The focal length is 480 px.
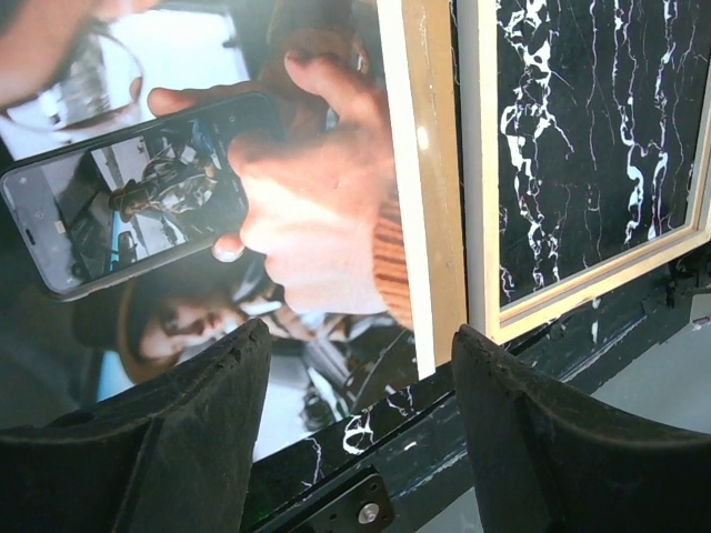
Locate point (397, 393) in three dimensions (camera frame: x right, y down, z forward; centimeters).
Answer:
(3.4, 10.2, 38.4)

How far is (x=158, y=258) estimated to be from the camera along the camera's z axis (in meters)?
0.260

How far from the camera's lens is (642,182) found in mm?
465

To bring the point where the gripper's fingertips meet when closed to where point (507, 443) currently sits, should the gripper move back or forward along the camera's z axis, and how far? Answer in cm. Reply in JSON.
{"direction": "back", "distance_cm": 5.9}

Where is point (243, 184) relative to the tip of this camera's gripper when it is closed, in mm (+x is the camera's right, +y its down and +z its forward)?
(-64, -65, 122)

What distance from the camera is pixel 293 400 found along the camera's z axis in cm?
32.9

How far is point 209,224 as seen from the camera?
0.269 meters

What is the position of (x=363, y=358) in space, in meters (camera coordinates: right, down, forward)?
(0.006, 0.066, 0.349)

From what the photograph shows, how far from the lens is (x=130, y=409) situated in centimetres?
8.0

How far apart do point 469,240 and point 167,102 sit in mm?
229

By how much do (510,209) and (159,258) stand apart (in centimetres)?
26.5

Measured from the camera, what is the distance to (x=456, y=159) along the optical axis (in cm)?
34.1

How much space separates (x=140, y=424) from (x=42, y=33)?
0.702 ft

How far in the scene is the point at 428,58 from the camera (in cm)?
30.4

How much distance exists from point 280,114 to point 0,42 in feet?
0.414

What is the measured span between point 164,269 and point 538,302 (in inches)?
12.48

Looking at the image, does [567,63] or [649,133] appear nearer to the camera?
[567,63]

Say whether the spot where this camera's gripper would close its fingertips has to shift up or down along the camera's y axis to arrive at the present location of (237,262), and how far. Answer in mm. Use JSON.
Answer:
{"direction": "up", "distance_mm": 21}

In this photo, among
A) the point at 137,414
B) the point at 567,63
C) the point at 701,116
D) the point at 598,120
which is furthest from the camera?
the point at 701,116

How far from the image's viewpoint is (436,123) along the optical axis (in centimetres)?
32.2

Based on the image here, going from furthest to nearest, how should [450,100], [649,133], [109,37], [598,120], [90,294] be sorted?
[649,133], [598,120], [450,100], [90,294], [109,37]

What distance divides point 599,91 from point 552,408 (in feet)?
1.308

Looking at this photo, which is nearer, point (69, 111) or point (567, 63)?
point (69, 111)

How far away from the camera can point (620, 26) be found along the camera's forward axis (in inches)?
15.19

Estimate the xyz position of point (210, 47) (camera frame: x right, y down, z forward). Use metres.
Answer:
(-0.073, -0.110, 0.242)

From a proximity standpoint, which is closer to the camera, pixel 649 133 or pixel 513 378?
pixel 513 378

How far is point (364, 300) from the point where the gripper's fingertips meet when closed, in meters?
0.185
